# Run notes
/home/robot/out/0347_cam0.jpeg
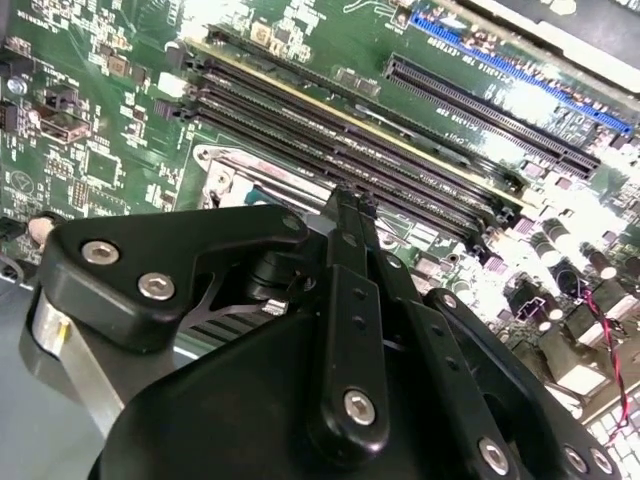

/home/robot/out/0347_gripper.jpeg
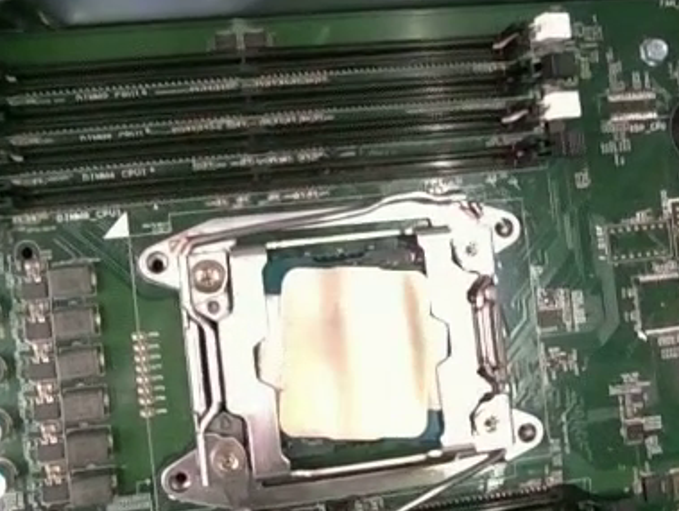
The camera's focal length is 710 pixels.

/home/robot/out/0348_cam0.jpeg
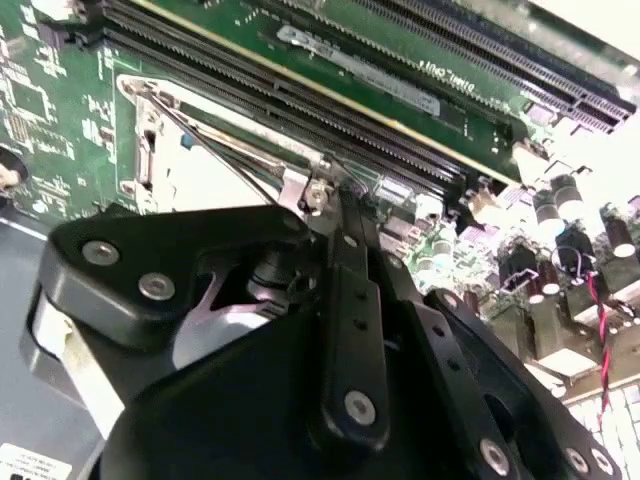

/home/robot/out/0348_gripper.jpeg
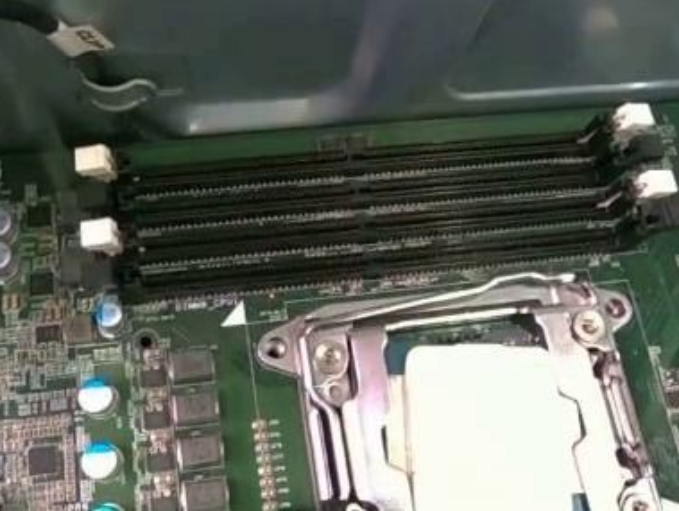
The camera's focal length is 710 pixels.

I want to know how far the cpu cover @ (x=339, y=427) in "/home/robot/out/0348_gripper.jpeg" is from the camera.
17.2 centimeters.
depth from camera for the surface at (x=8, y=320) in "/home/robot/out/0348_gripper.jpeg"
17.1 centimeters.
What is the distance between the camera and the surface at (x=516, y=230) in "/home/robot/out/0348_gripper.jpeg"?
20.3 centimeters.
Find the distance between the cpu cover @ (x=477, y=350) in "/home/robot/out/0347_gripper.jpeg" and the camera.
19.0 centimeters.
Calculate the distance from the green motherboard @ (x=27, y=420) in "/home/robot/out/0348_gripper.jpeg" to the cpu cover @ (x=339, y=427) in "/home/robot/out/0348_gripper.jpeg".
7.5 centimeters.
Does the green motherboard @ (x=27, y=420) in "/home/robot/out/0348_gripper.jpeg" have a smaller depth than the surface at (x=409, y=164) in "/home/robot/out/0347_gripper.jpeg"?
Yes.
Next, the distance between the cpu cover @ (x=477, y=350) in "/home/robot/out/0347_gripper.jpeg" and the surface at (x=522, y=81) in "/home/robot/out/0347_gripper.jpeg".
7.2 centimeters.
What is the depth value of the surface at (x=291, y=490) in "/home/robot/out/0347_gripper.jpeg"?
18.3 centimeters.
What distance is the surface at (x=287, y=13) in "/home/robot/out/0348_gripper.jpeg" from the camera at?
16.1 centimeters.
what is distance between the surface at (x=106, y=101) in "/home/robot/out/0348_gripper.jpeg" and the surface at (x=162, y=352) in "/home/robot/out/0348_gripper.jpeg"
6.5 centimeters.
